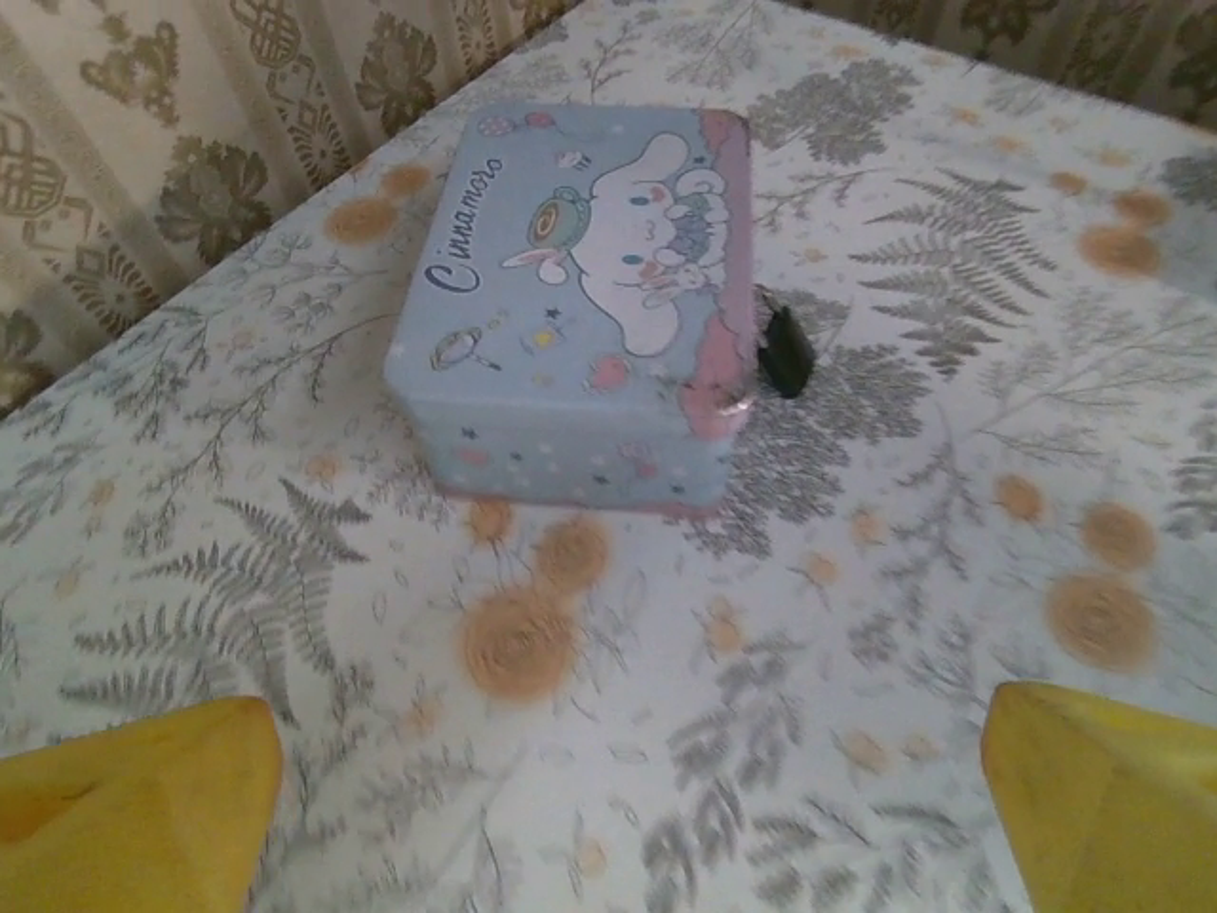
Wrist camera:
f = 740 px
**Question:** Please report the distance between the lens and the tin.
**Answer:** 267 millimetres

